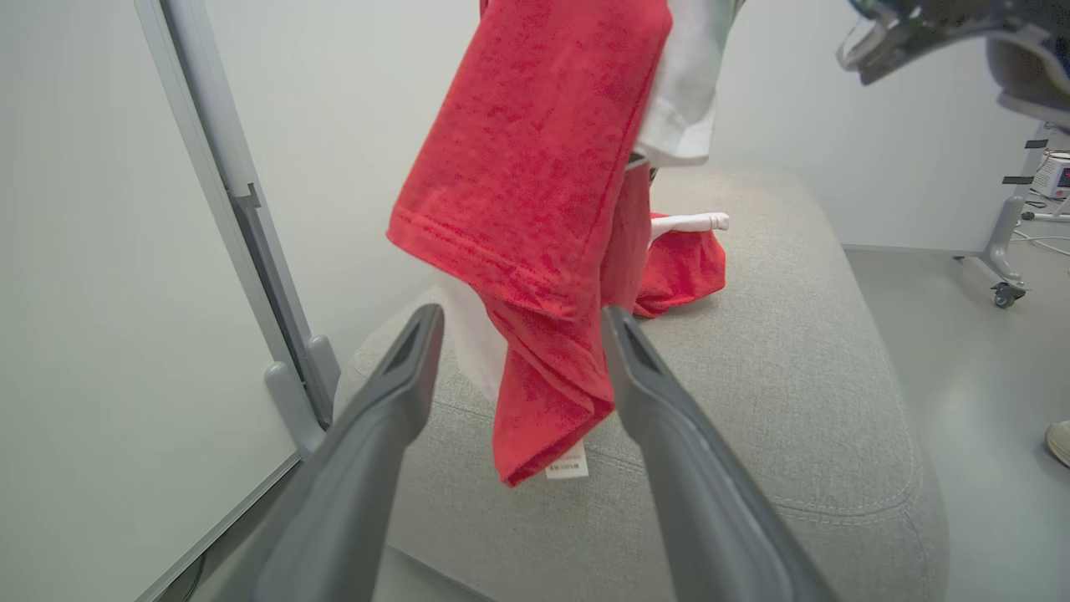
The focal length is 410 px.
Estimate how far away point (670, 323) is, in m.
0.394
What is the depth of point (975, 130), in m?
0.872
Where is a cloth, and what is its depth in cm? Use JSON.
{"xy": [678, 122], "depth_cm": 15.6}
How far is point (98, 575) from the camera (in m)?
0.428
